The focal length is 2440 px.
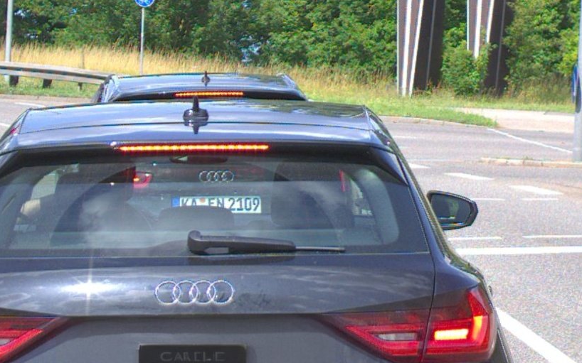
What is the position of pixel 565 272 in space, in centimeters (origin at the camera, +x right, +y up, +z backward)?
(197, -65, -1751)

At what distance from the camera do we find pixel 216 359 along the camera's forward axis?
6.25 meters

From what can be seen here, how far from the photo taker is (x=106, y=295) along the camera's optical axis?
6007mm

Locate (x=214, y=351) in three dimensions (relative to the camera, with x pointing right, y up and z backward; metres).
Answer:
(-0.20, -0.43, -6.23)

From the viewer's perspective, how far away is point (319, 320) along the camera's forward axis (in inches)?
243

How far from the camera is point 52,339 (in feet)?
20.2

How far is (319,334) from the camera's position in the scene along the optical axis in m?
6.08

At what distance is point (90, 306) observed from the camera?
623cm

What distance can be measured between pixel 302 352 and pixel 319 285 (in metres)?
0.22

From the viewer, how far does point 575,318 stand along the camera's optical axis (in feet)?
47.3

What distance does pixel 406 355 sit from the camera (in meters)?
6.17

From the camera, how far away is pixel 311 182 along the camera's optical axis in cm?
669

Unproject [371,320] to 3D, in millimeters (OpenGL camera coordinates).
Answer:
(204, -348, -6157)
